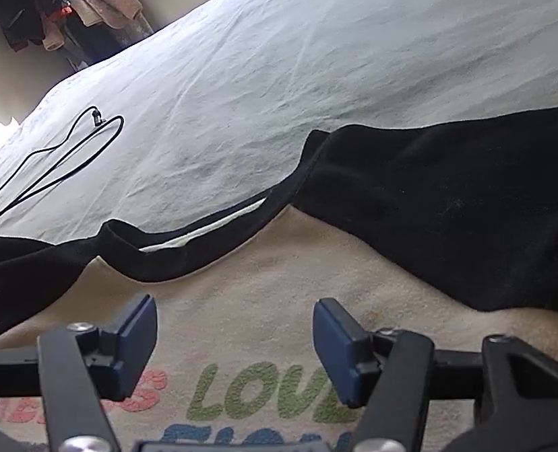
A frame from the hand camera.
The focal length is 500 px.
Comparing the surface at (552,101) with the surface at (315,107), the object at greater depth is the surface at (315,107).
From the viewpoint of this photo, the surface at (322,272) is 21 cm away.
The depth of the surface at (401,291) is 18 cm.
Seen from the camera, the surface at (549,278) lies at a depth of 13 cm.
